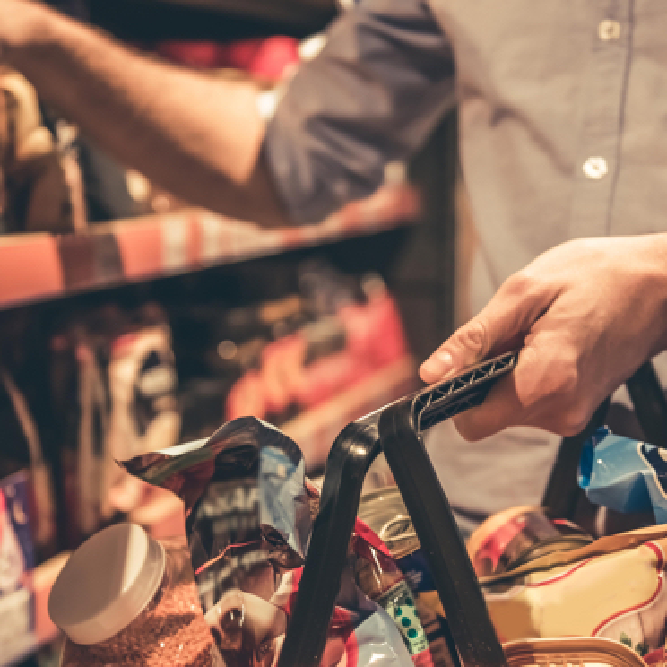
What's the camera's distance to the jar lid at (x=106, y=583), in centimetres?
47.2 centimetres, roughly.

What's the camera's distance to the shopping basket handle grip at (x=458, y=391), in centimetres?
48.7 centimetres, roughly.

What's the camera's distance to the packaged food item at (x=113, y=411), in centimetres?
96.2 centimetres, roughly.

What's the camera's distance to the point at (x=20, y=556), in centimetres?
81.3 centimetres, roughly.

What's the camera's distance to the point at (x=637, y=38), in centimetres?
73.5 centimetres, roughly.

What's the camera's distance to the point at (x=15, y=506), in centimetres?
81.0 centimetres, roughly.

